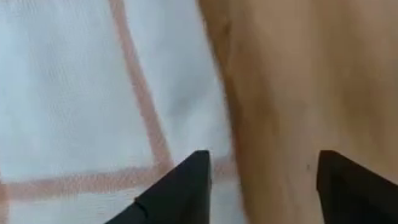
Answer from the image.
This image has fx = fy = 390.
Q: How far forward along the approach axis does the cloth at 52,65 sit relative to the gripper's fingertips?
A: 47 millimetres
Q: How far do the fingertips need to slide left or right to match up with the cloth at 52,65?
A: Left by 78 millimetres
